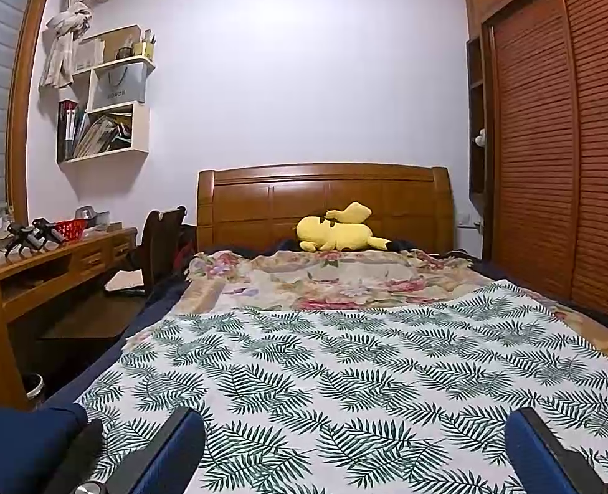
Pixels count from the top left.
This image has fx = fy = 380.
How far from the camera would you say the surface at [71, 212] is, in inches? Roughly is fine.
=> Roughly 80 inches.
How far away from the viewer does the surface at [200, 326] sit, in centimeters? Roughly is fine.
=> It's roughly 104 centimeters from the lens.
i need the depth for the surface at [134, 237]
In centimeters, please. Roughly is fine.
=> I'd estimate 204 centimeters.
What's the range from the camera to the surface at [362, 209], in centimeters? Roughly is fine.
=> 191 centimeters or so.
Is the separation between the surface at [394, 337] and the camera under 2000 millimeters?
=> yes
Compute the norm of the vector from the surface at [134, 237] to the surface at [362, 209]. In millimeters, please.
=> It comes to 1262 millimeters.
